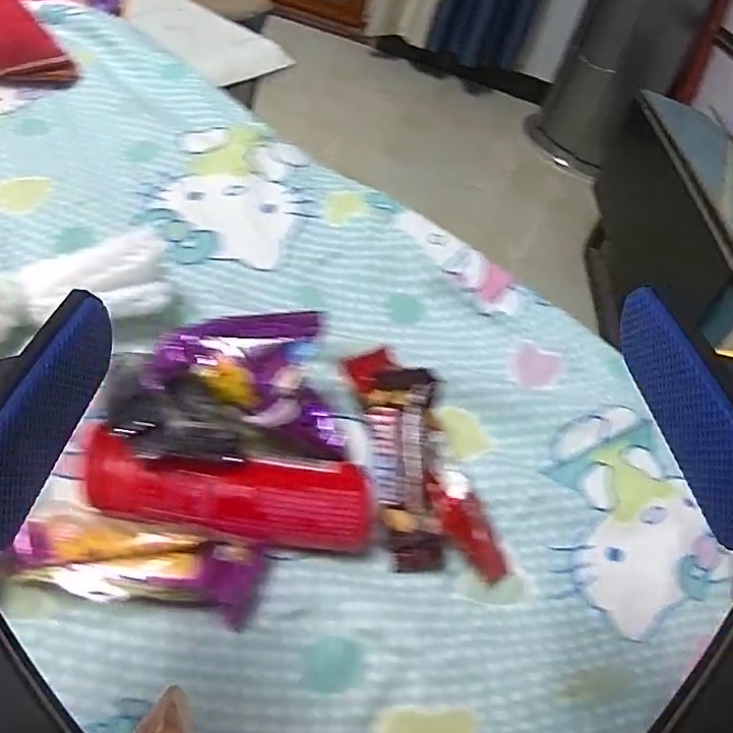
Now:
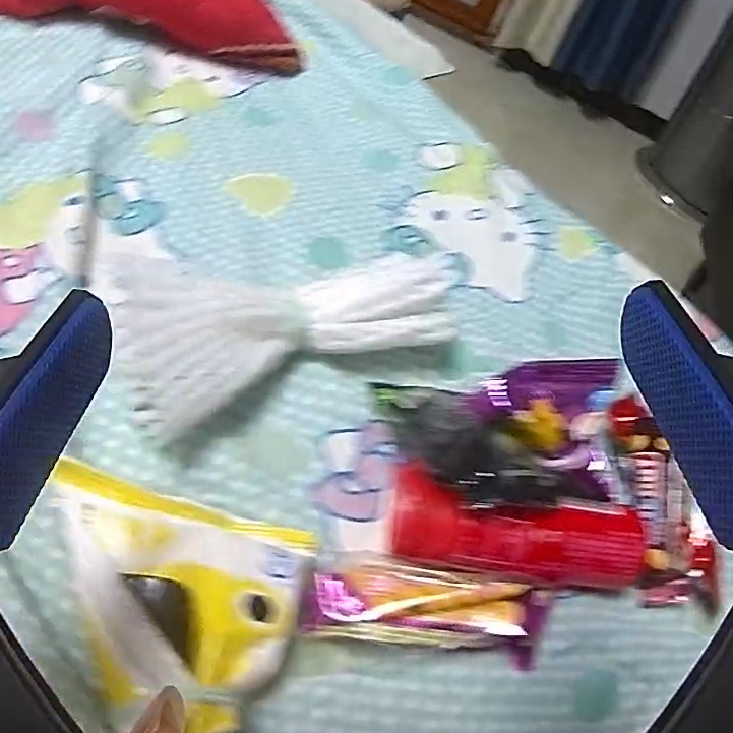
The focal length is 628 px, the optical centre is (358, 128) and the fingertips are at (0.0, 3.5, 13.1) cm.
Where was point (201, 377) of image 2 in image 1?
out of view
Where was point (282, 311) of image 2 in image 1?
out of view
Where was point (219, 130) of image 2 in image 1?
out of view
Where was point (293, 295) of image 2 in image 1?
[14, 275]
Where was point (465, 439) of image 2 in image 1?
[128, 392]
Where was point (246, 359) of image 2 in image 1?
out of view
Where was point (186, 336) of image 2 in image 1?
out of view
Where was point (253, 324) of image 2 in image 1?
out of view
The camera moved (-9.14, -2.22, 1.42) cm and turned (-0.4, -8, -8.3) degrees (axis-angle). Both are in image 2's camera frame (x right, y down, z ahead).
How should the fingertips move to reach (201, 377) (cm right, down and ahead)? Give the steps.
Same point in image 1: out of view, so can't triangulate
Depth ≈ 17.8 cm
Right of the camera ≈ -4.8 cm
Down from the camera ≈ 7.7 cm
From the fingertips = (right, down, depth) − fingertips = (-4.8, 7.7, 17.8) − (0.0, 3.5, 13.1) = (-4.8, 4.2, 4.7) cm
Is that point where the fingertips would close? no
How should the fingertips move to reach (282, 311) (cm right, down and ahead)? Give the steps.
Same point in image 1: out of view, so can't triangulate
Depth ≈ 21.5 cm
Right of the camera ≈ -2.7 cm
Down from the camera ≈ 6.5 cm
From the fingertips = (right, down, depth) − fingertips = (-2.7, 6.5, 21.5) − (0.0, 3.5, 13.1) = (-2.7, 3.0, 8.4) cm
Is that point where the fingertips would close? no
